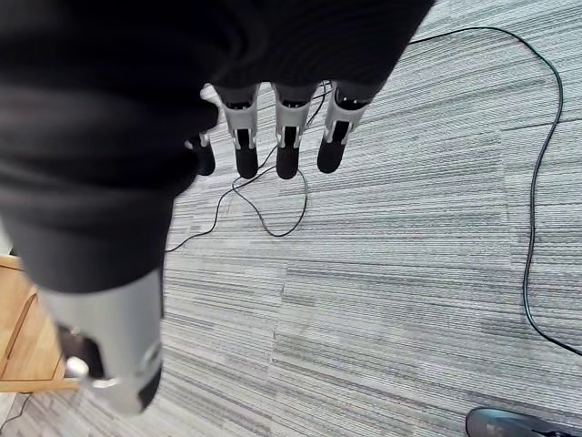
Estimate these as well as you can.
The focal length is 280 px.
The spot at pixel 549,296 from the spot at pixel 537,55, distance (millimetres)? Reply in plain English.
The distance from the spot at pixel 549,296 to the spot at pixel 537,55 is 494 millimeters.
depth of the spot at pixel 300,314
Give it in millimetres. Reply in plain English.
Measured from the camera, the spot at pixel 300,314 is 688 millimeters away.
camera to the spot at pixel 450,175 distance pls
Give it in millimetres. Reply in plain English.
In camera coordinates, the spot at pixel 450,175 has a depth of 600 millimeters.
Of the two, the spot at pixel 549,296 and the spot at pixel 556,60, which one is farther back? Reply in plain English.
As for the spot at pixel 549,296 and the spot at pixel 556,60, the farther away is the spot at pixel 556,60.
Give me the range from the camera to the spot at pixel 436,381. Give it in millimetres. Reply in plain English.
Along the camera's viewing axis, the spot at pixel 436,381 is 507 millimeters out.
What distance separates the spot at pixel 204,65 from the camera (millimetres)? Reply in plain English.
The spot at pixel 204,65 is at a depth of 56 millimeters.
Distance of the spot at pixel 537,55 from the lens (millimetres)? Reply in plain English.
Relative to the camera, the spot at pixel 537,55 sits at a depth of 581 millimeters.
